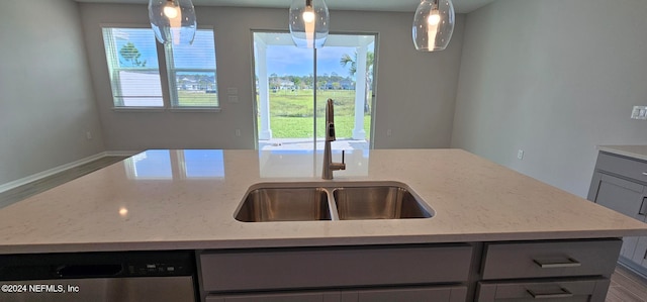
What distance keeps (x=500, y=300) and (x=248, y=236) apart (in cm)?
81

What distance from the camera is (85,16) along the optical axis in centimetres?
417

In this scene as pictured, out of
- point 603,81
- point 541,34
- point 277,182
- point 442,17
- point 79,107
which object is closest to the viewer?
point 277,182

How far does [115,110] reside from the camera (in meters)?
4.53

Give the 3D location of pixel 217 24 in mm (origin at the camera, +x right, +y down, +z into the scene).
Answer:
(-1704, -2039, 4254)

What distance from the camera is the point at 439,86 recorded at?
470 centimetres

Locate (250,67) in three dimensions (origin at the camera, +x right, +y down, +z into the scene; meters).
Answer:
(-1.23, -1.40, 4.41)

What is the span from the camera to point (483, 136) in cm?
405

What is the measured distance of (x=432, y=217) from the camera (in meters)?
0.84

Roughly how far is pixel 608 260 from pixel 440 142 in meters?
4.41

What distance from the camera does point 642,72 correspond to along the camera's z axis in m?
2.04

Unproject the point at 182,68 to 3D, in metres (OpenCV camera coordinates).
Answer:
(-2.39, -1.40, 4.46)

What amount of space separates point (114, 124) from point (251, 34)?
9.39ft

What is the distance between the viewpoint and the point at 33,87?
347 centimetres

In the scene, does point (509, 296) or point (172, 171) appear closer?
point (509, 296)

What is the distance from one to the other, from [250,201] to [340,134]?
4.64 metres

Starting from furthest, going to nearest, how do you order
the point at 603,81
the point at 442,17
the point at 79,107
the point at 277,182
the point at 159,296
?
the point at 79,107 → the point at 603,81 → the point at 442,17 → the point at 277,182 → the point at 159,296

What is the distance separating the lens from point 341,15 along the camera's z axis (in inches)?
171

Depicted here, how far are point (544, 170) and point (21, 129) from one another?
6.34 metres

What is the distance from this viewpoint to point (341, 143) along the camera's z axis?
5555 mm

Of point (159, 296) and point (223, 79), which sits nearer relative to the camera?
point (159, 296)

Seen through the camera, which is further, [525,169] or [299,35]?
[525,169]

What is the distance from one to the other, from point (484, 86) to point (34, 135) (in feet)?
20.8
